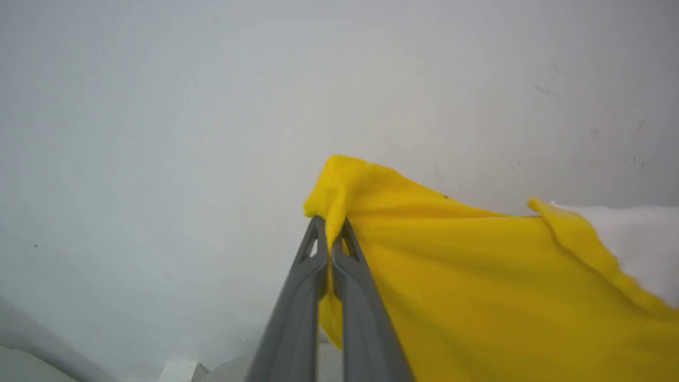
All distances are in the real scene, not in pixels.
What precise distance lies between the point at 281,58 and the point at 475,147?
0.246 m

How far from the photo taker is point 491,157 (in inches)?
12.44

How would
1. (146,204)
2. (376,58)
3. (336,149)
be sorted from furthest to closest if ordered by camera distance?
(146,204)
(336,149)
(376,58)

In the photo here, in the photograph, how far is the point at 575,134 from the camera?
0.291 metres

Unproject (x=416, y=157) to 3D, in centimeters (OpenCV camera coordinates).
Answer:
(9.9, -3.4, 32.5)

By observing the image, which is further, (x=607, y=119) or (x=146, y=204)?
(x=146, y=204)

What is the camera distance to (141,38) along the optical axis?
301mm

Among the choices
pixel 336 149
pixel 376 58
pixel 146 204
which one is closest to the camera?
pixel 376 58

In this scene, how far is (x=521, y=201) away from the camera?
348 millimetres

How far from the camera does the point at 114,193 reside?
1.274ft

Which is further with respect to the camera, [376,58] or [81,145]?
[81,145]

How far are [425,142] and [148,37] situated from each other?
0.354m

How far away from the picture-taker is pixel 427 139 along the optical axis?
0.310 metres

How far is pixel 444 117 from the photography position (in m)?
0.294

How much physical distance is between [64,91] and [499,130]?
540 millimetres

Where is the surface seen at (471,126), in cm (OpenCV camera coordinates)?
(15.5, -6.8, 29.7)

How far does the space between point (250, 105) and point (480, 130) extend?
269 mm

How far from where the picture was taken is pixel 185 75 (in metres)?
0.295

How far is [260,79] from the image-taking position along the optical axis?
0.289 meters

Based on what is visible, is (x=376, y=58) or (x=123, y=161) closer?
(x=376, y=58)

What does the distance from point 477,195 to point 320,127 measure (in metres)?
0.228

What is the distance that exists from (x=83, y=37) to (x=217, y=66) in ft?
0.619

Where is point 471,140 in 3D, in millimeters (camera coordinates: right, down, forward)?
(159, -54, 306)
